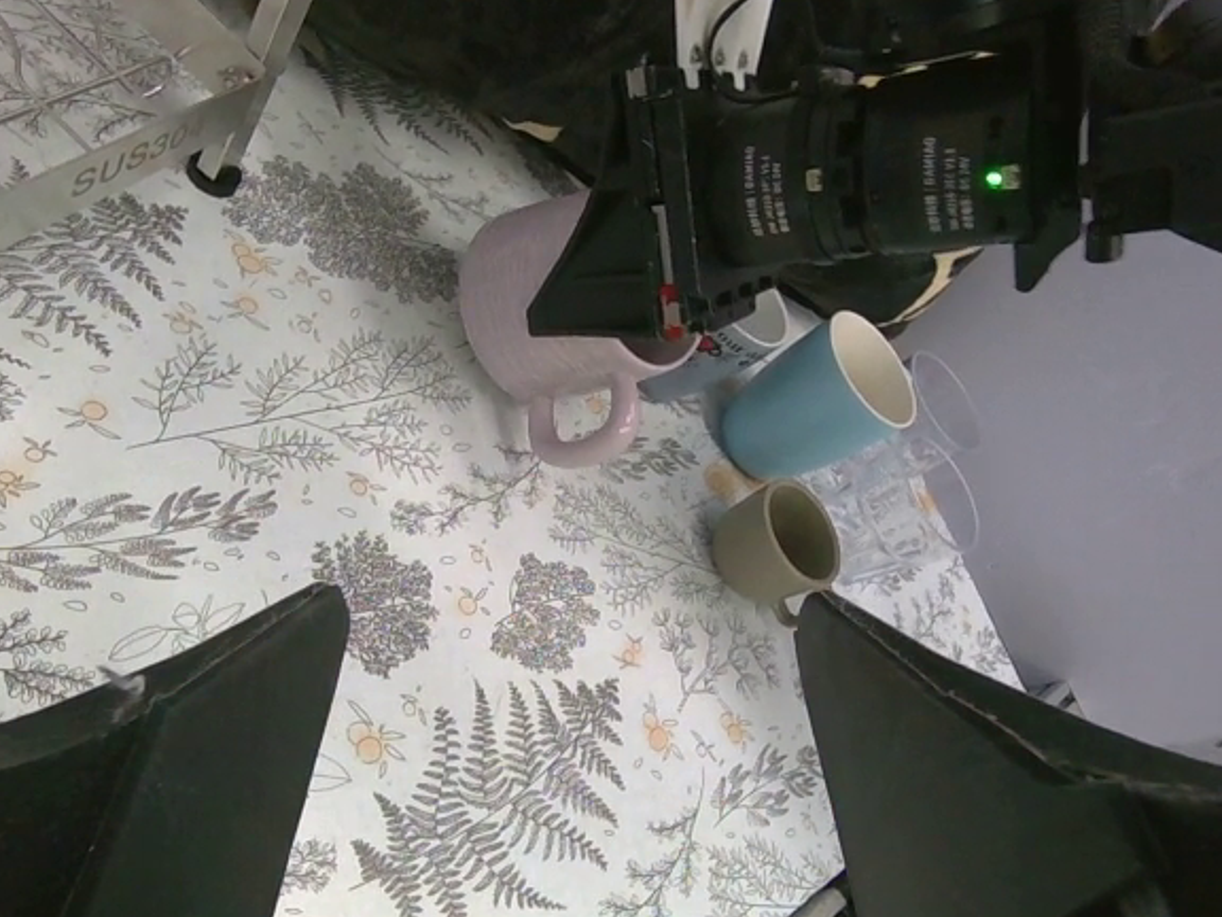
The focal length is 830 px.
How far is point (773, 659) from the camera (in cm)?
50.0
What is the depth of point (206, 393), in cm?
34.1
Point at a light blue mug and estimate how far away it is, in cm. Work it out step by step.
Location: (834, 393)
Edge pixels: (726, 451), (898, 356)
Size in pixels = √((898 - 726)² + (451 - 356)²) = 196 px
Physical size ≈ 12.5 cm
Distance from the camera = focal length × physical size / size in pixels = 830 × 12.5 / 196 = 52.9 cm
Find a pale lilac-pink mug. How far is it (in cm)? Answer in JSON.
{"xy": [514, 251], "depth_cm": 39.0}
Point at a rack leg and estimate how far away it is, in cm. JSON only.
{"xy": [276, 28], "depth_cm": 31.8}
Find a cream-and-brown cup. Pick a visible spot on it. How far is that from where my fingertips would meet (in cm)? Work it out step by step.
Where the fingertips would meet: pixel (561, 609), depth ≈ 14.9 cm
Cream-and-brown cup: pixel (777, 548), depth ≈ 45.4 cm
Forward = object depth - fingertip depth = 45.4 - 14.9 = 30.5 cm
Right of the fingertips ≈ 11.1 cm
Down from the fingertips ≈ 0.5 cm
Distance = √(forward² + right² + down²) = √(30.5² + 11.1² + 0.5²) = 32.5 cm
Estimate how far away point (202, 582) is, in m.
0.310
